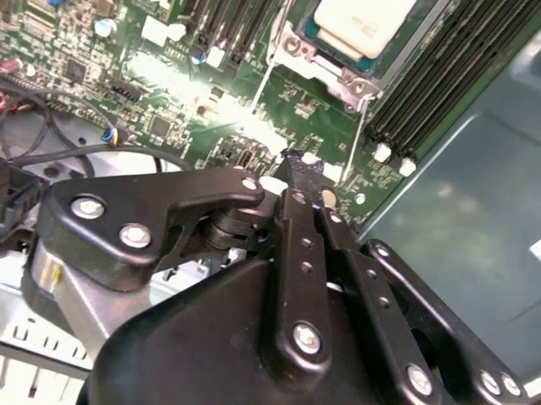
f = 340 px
In camera coordinates, the cpu cover at pixel (x=337, y=77) has a depth of 19.5 cm.
The segment joining the white memory-slot clips at pixel (x=381, y=152) and the cpu cover at pixel (x=337, y=77) has a length of 5.3 cm.
The distance between the lens and the white memory-slot clips at pixel (x=381, y=152) is 20.7 cm.
The camera sees point (x=494, y=142) at a depth of 17.9 cm.
In camera coordinates, point (x=351, y=330) has a depth of 8.1 cm.
Point (x=221, y=88) appears at a camera distance of 20.6 cm.
From where the picture was taken, point (x=178, y=198) is about 9.0 cm away.
Along the camera's viewing axis, point (x=336, y=105) is 21.0 cm out.
